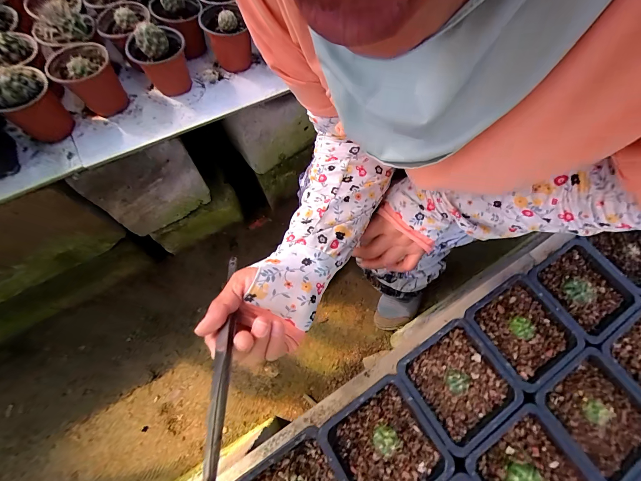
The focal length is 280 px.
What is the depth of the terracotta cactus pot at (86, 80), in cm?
49.2
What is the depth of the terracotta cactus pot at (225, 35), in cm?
54.2
